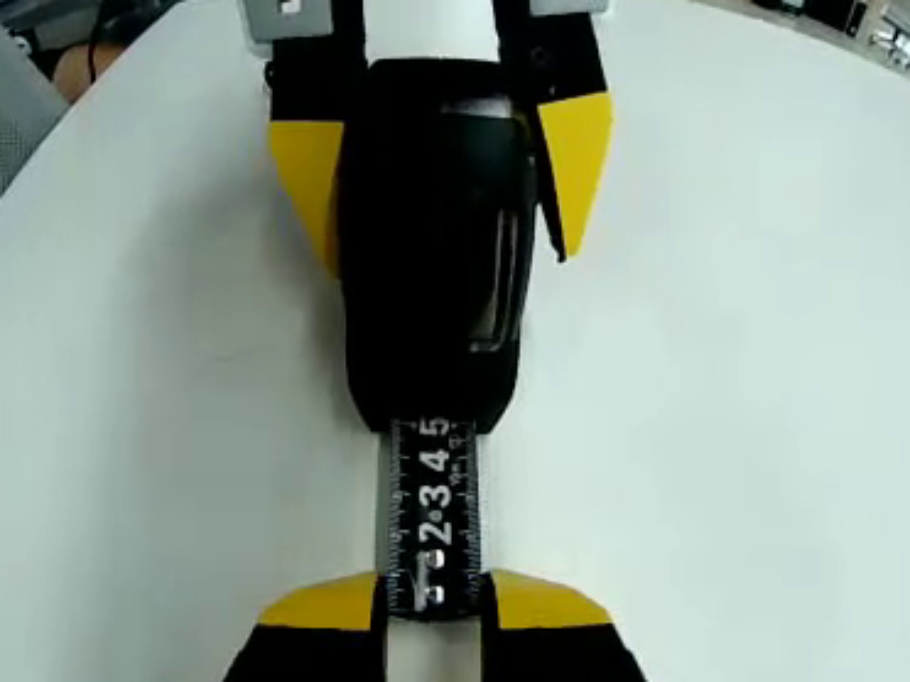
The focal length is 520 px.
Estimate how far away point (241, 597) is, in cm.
12.1
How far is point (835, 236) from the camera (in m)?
0.215
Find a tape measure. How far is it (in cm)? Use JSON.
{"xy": [432, 511], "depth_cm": 12.1}
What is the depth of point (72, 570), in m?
0.119
